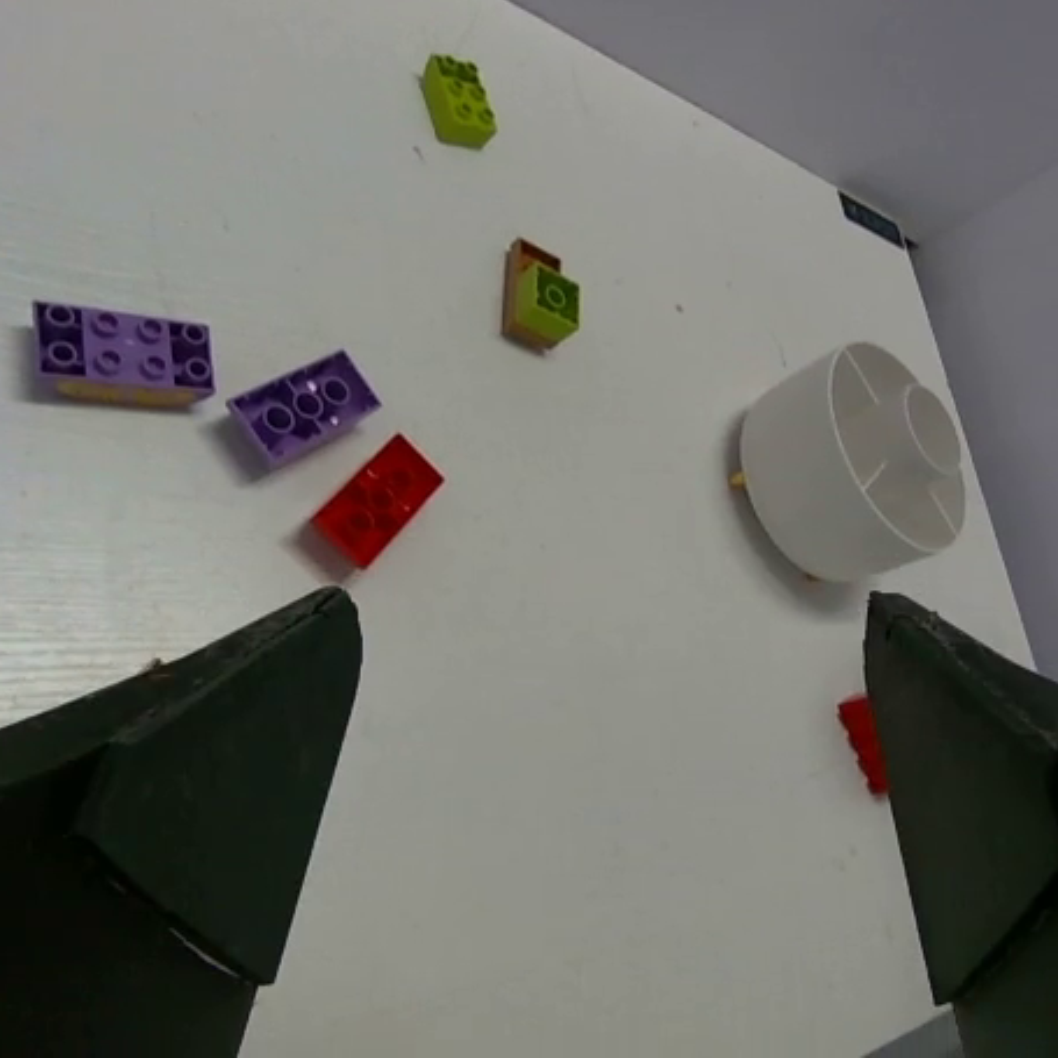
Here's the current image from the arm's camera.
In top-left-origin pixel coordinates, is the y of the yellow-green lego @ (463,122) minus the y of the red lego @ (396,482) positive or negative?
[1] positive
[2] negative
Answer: [2]
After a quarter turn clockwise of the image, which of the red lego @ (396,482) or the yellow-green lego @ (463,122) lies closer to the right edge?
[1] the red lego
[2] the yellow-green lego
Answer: [2]
